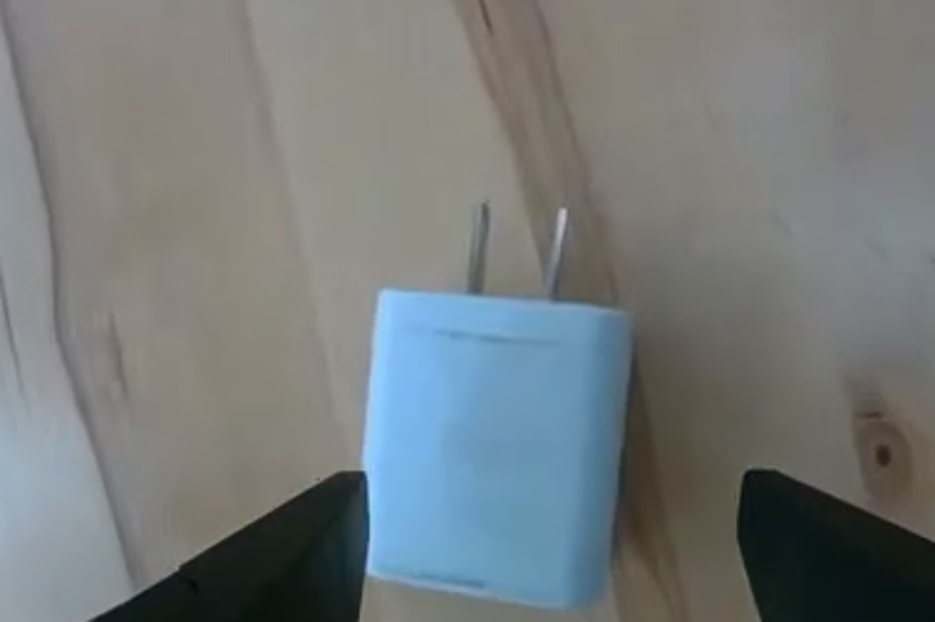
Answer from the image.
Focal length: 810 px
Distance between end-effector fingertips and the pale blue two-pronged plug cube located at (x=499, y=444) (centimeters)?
1.2cm.

